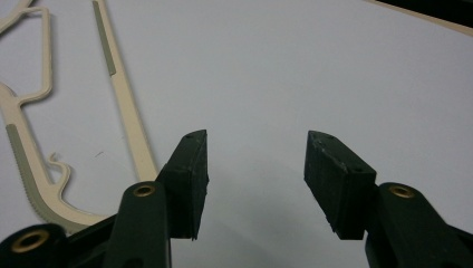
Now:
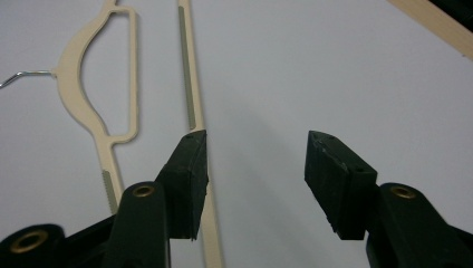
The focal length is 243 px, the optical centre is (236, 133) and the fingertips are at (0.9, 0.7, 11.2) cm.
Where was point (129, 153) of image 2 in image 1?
[42, 107]
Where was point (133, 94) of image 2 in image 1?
[46, 64]
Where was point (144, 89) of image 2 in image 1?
[59, 60]
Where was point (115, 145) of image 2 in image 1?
[25, 104]
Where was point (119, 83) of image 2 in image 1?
[31, 59]
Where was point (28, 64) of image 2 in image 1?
out of view
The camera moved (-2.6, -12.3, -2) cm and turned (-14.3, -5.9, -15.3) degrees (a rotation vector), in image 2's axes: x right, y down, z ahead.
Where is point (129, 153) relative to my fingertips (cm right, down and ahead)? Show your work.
In image 1: (42, 107)
Lens distortion: small
With the camera's turn undone = (42, 107) rotated by (14.3, 5.9, 15.3) degrees = (87, -2)
Parallax in y = -2 − 153 = -155 px
Pixels from centre = -2 − 133 = -135 px
Depth = (focal length × move down − pixels from centre × move ahead) / parallax = (243 × (-12.3) − (-135) × (-2)) / (-155) = (-2988.9 − 270) / (-155) = -3258.9 / (-155) = 21.0 cm
Right of the camera = (x − centre x) × depth / focal length = (129 − 236) × 21.0 / 243 = -9.2 cm
Down from the camera = (y − centre y) × depth / focal length = (153 − 133) × 21.0 / 243 = 1.7 cm
From the fingertips = (right, down, depth) − fingertips = (-9.2, 1.7, 21.0) − (0.9, 0.7, 11.2) = (-10.1, 1.0, 9.8) cm
Is that point where the fingertips would close? no
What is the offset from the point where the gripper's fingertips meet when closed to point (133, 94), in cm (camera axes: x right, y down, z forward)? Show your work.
In image 1: (46, 64)
Lens distortion: small
With the camera's turn undone = (46, 64) rotated by (14.3, 5.9, 15.3) degrees = (95, -50)
Parallax in y = -50 − 94 = -144 px
Pixels from centre = -50 − 133 = -183 px
Depth = (focal length × move down − pixels from centre × move ahead) / parallax = (243 × (-12.3) − (-183) × (-2)) / (-144) = (-2988.9 − 366) / (-144) = -3354.9 / (-144) = 23.3 cm
Right of the camera = (x − centre x) × depth / focal length = (133 − 236) × 23.3 / 243 = -9.9 cm
Down from the camera = (y − centre y) × depth / focal length = (94 − 133) × 23.3 / 243 = -3.7 cm
From the fingertips = (right, down, depth) − fingertips = (-9.9, -3.7, 23.3) − (0.9, 0.7, 11.2) = (-10.8, -4.4, 12.1) cm
Is that point where the fingertips would close? no
